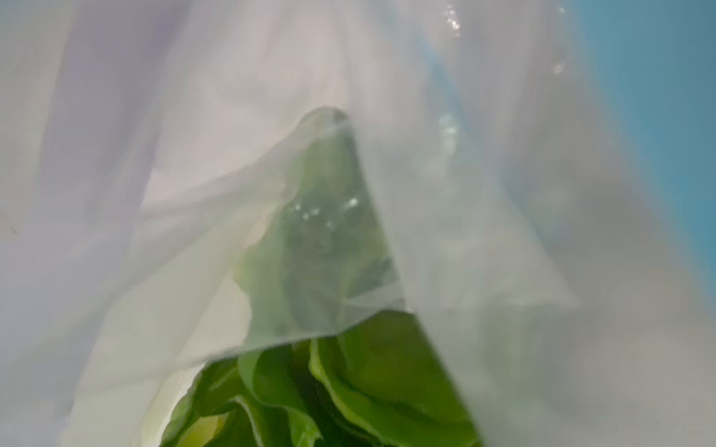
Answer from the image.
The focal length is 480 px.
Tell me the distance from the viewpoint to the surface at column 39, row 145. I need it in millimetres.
Its depth is about 402 millimetres.
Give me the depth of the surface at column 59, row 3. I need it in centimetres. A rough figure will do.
41 centimetres from the camera.
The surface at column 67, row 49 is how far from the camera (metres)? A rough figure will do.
Somewhere near 0.42 metres.
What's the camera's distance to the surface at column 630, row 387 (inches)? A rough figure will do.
Looks like 8 inches.
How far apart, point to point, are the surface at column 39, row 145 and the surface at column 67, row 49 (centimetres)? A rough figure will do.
Around 9 centimetres, point to point.
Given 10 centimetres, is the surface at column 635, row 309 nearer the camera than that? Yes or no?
No
